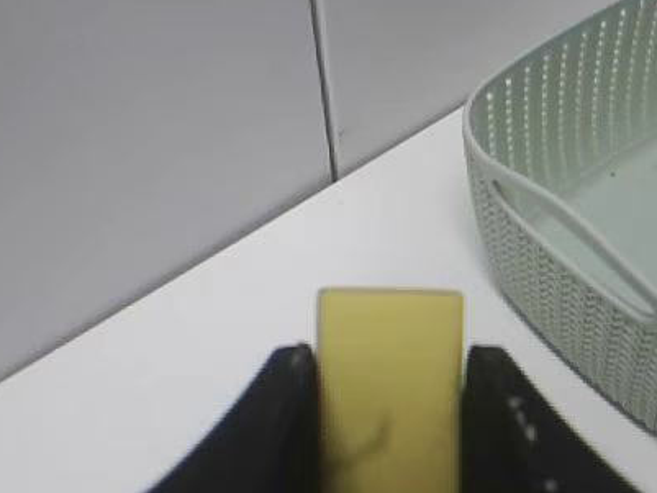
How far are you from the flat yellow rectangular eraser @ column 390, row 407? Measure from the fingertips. 8 mm
